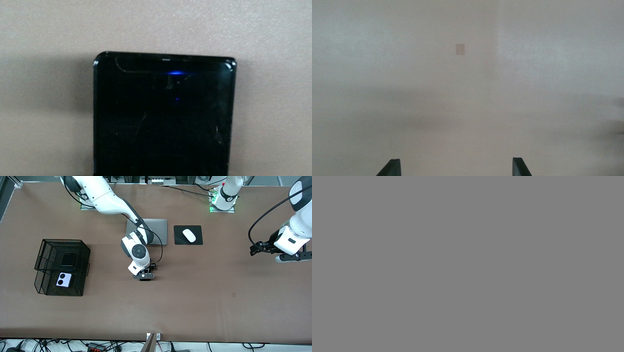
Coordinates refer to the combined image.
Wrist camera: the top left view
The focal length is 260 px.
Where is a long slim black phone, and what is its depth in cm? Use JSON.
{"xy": [163, 125], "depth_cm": 12.7}
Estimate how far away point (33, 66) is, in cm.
13.8
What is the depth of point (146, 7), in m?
0.133
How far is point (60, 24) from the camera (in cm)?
13.5
